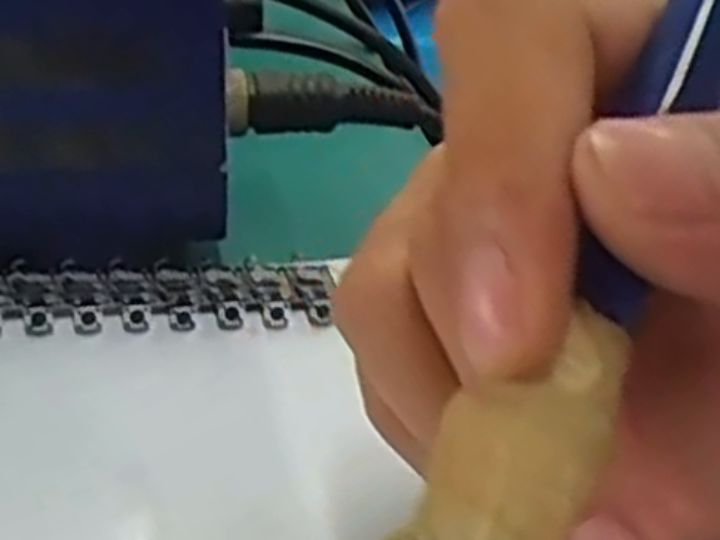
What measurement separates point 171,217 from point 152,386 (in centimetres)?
4.2

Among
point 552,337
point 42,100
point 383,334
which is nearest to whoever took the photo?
point 552,337

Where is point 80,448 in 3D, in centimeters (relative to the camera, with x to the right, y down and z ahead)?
(-6.3, 4.0, 25.8)

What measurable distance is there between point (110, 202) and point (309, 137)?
5.7 cm

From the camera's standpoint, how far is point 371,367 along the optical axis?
0.553 ft

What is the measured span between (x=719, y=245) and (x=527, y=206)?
0.02 meters

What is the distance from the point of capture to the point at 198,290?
0.28 meters

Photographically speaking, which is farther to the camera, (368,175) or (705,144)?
(368,175)

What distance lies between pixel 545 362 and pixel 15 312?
164 millimetres

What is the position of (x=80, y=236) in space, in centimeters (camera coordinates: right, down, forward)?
(-6.6, -0.8, 27.3)

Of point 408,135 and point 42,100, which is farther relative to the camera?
point 408,135

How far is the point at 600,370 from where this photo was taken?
0.451 ft

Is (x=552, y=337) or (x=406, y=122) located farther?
(x=406, y=122)

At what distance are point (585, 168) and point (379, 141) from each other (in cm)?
17.7

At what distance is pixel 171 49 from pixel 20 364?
0.256ft

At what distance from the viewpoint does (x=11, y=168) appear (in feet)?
0.86

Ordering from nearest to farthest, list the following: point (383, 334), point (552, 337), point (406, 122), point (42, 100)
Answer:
point (552, 337) → point (383, 334) → point (42, 100) → point (406, 122)

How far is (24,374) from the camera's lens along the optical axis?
0.26m

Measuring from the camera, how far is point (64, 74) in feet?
0.83

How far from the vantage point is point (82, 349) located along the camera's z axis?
0.861 ft

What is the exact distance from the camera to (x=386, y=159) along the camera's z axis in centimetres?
31.6

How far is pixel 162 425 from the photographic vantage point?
0.26 m

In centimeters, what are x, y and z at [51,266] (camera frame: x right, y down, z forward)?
(-7.4, -0.1, 27.6)
